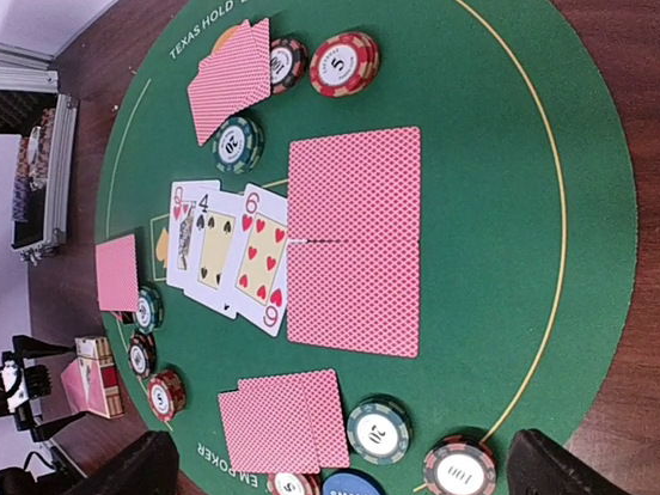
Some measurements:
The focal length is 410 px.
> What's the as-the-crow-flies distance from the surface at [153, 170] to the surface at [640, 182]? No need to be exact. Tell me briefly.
Around 37 cm, point to point.
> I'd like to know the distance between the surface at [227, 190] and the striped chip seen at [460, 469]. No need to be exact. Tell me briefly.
Close to 24 cm.
